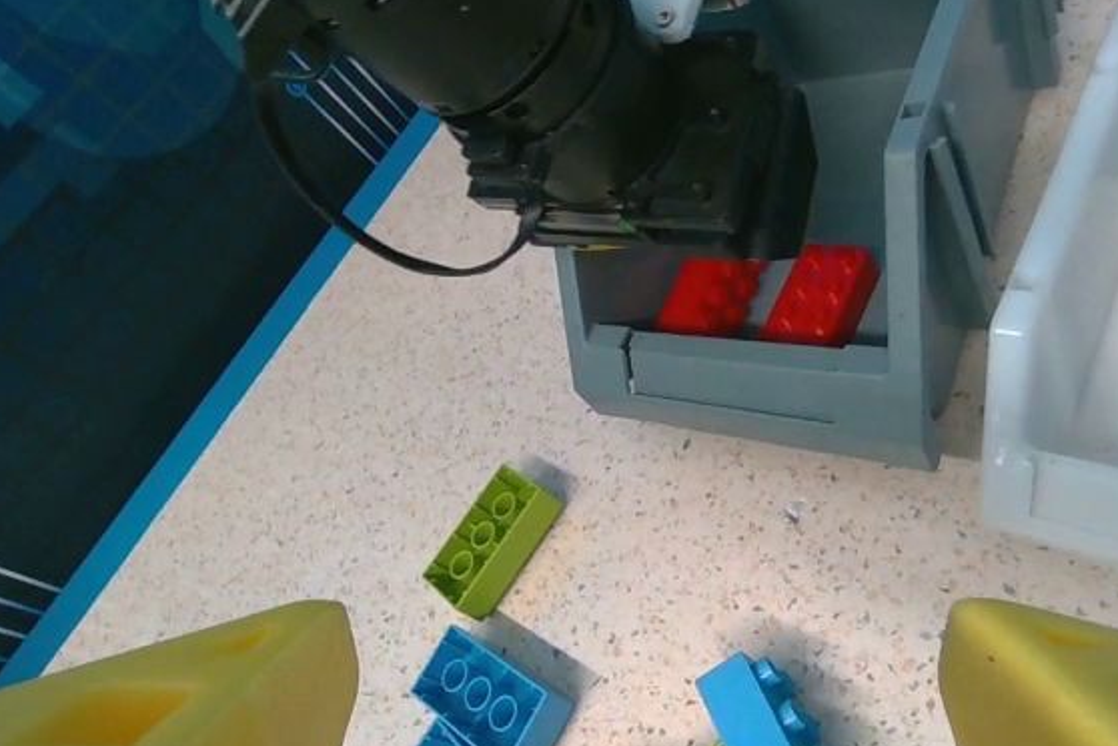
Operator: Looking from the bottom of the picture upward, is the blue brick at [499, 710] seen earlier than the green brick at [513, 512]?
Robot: yes
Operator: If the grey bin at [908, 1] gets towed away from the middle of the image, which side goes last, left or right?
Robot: left
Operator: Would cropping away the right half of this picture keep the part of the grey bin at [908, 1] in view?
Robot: no
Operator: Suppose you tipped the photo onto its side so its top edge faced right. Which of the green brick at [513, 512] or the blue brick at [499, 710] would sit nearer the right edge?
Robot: the green brick
